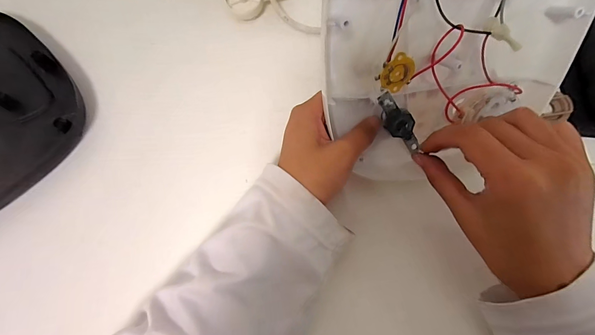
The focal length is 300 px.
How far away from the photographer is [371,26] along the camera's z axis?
0.207 m

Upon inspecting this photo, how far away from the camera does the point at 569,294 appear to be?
0.173 m

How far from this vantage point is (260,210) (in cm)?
19.7

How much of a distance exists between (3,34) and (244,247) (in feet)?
1.226

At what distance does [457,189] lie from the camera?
204mm

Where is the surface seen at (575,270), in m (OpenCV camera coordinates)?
(0.160, 0.059, 0.169)

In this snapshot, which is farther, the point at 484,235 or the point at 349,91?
the point at 349,91

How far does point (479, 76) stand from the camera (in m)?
0.241

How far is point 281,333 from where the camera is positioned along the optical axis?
203 mm

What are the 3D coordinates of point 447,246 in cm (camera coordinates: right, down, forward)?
(12.6, 6.7, 24.8)

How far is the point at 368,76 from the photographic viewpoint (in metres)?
0.225

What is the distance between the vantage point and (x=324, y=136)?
0.220 meters

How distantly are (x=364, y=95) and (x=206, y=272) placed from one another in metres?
0.170

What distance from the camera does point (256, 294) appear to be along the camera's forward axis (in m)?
0.192

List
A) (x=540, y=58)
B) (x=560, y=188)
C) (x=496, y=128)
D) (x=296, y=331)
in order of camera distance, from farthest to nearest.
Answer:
(x=540, y=58), (x=296, y=331), (x=496, y=128), (x=560, y=188)

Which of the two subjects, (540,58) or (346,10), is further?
(540,58)

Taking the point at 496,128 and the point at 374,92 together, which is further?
the point at 374,92

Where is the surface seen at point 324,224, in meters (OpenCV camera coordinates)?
(0.018, 0.039, 0.200)

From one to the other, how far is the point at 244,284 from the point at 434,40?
22.0 centimetres

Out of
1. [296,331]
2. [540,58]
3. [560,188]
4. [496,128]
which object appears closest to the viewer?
[560,188]

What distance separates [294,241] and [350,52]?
0.451 ft

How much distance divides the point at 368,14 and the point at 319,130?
0.085m

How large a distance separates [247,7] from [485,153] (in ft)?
0.888
